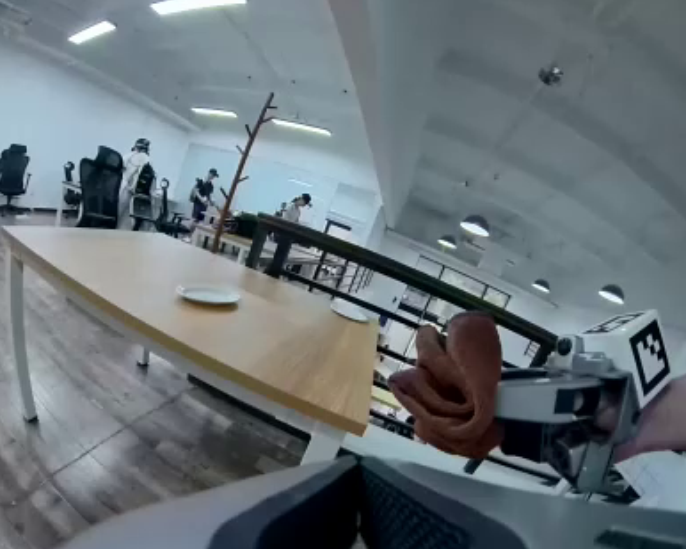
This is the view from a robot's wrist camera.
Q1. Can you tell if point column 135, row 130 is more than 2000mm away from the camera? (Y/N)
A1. Y.

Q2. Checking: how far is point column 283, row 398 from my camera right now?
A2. 380mm.

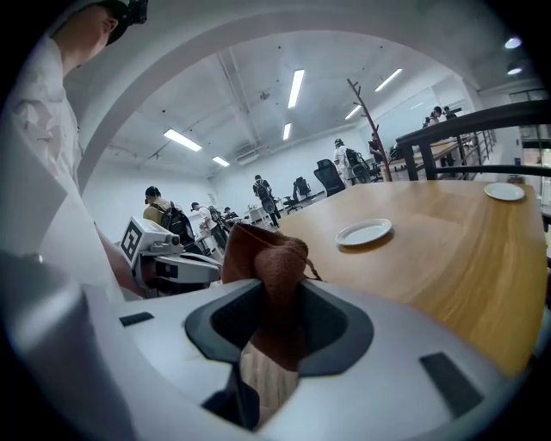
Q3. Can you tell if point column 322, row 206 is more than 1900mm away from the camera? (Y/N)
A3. N.

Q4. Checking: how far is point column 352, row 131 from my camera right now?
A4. 5202mm.

